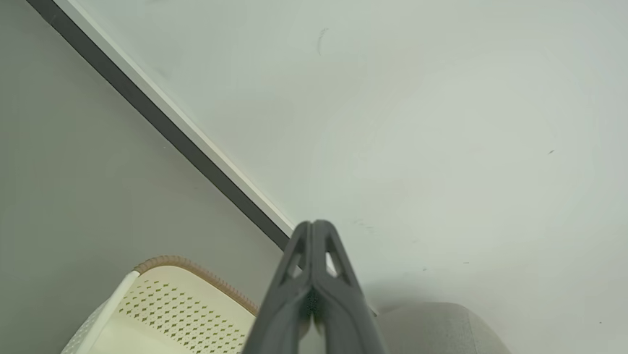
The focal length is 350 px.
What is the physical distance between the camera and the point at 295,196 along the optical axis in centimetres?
73.6

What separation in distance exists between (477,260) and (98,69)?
838mm

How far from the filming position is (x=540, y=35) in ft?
1.768

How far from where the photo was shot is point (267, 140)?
676 millimetres

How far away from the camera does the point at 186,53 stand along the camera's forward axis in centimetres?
60.6

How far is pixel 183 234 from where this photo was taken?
0.618m

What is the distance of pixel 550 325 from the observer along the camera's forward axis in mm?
846

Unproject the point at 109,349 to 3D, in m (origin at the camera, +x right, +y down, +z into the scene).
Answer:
(-0.265, 0.221, 0.422)

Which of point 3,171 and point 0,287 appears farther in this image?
point 3,171

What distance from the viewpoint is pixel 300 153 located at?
0.683 metres

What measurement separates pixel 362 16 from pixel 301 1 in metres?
0.092

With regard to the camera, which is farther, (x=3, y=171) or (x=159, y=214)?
(x=159, y=214)

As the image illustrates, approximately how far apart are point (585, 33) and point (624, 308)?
669mm

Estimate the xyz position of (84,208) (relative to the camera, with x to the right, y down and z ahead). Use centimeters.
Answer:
(-33.1, 4.4, 49.7)

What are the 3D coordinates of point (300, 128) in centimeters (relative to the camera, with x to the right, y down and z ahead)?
(-2.5, -8.5, 65.5)

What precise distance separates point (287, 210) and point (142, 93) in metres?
0.352

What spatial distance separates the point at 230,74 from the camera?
618 mm

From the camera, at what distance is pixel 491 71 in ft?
1.874

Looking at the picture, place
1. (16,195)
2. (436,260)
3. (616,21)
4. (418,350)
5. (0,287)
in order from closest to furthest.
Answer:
(0,287)
(16,195)
(616,21)
(418,350)
(436,260)

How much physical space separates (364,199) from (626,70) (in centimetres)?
45.9

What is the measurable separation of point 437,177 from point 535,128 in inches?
6.88

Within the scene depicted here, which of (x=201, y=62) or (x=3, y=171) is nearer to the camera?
(x=3, y=171)

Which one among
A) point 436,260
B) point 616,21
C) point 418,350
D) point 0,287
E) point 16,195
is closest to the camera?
point 0,287
